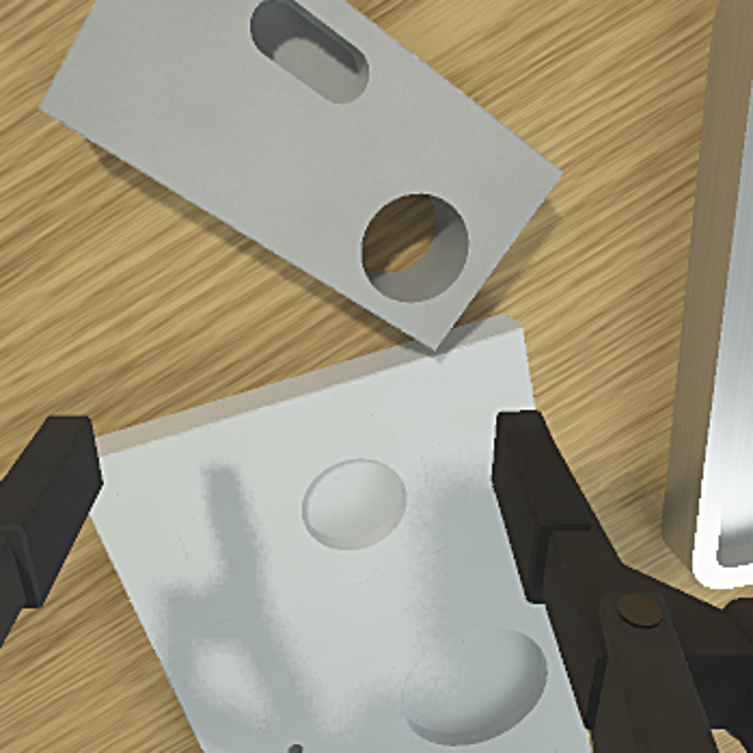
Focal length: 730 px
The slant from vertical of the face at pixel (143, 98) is 90 degrees.
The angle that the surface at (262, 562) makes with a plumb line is 90 degrees.
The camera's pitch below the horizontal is 63 degrees.
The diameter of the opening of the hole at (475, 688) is 2in.
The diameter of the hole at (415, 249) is 1in.
